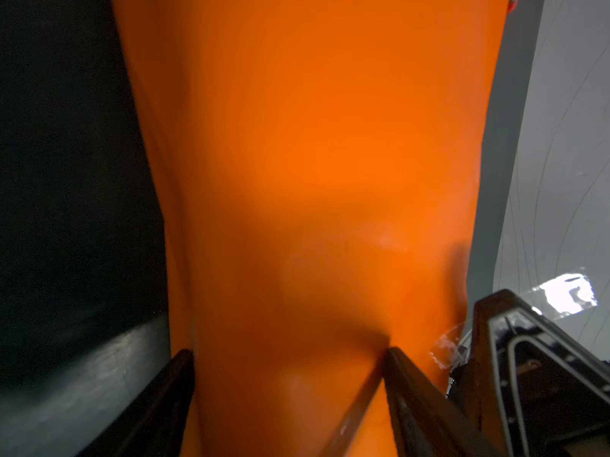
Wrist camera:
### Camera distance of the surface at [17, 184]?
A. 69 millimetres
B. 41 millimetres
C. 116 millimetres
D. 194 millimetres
A. 69 millimetres

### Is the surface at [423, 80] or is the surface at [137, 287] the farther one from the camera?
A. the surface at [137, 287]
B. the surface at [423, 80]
A. the surface at [137, 287]

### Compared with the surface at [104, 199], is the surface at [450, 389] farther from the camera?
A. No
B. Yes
B. Yes

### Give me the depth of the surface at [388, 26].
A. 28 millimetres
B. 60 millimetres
B. 60 millimetres

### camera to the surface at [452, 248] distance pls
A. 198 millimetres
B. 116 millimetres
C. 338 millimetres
B. 116 millimetres

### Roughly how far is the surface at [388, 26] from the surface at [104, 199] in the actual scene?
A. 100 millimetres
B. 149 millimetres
A. 100 millimetres

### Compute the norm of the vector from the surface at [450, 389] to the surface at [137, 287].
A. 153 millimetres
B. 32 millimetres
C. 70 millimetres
A. 153 millimetres

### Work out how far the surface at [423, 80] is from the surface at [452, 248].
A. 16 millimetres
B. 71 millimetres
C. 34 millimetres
B. 71 millimetres

